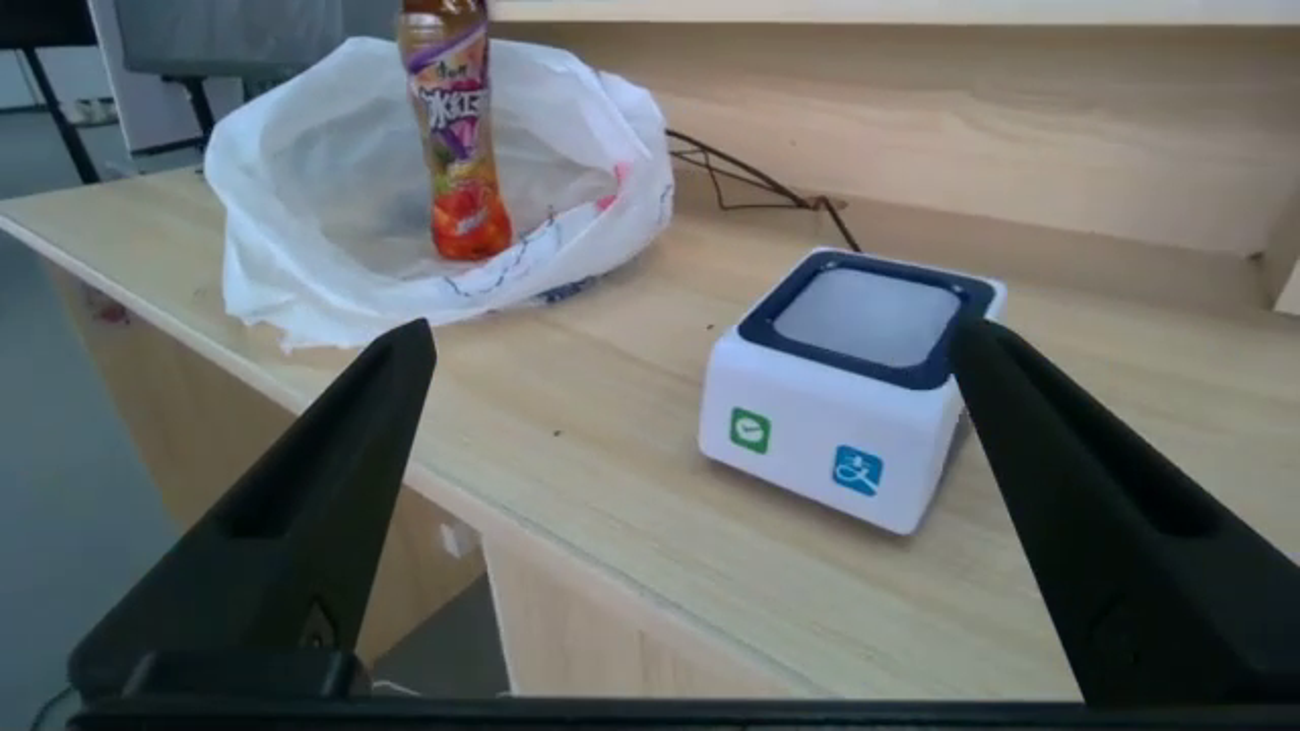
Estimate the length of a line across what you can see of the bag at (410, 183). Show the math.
Actual size ≈ 31.9 cm
Edges: (226, 212), (667, 143)
Apparent size = sqrt((667 - 226)^2 + (212 - 143)^2) = 446 px
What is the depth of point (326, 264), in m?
0.45
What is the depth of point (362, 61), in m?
0.51
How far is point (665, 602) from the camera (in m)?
0.26
